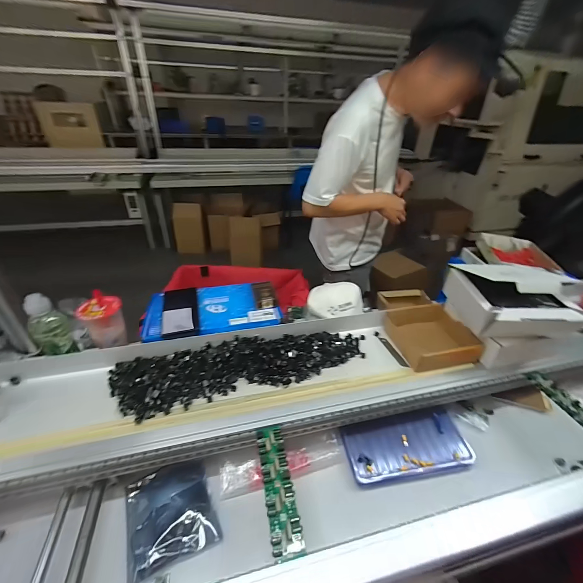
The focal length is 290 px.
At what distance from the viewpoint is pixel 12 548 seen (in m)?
0.437

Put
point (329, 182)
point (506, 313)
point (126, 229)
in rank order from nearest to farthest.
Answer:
1. point (506, 313)
2. point (329, 182)
3. point (126, 229)

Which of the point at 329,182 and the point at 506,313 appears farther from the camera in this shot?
the point at 329,182

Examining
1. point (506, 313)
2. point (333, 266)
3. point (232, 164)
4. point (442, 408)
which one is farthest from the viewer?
point (232, 164)

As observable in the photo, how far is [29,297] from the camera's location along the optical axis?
1.950 ft

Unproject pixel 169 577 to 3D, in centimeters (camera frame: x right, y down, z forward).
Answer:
(-17.5, 41.0, 41.9)

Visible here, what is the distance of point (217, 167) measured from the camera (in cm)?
237.7

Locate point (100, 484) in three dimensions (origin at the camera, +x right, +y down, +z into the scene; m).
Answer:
(-0.321, 0.326, 0.493)

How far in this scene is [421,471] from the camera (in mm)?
528

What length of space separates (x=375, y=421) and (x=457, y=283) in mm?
354

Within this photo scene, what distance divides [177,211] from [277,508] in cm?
234.3

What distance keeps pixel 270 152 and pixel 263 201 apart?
497 millimetres

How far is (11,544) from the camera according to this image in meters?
0.441

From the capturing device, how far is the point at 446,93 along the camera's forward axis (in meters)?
0.719

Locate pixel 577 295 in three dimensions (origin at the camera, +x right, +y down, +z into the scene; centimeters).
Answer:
(80.9, 1.2, 82.8)

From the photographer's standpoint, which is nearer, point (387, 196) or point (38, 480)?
point (38, 480)

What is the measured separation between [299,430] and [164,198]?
2.243m

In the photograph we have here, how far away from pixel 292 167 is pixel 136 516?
244.8 centimetres

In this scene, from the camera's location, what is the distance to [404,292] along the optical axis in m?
0.971

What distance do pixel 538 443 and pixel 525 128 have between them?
2437 millimetres

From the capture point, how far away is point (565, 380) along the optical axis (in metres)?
0.752

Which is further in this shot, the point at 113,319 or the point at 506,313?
the point at 113,319

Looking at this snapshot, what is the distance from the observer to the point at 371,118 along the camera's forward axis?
748 mm
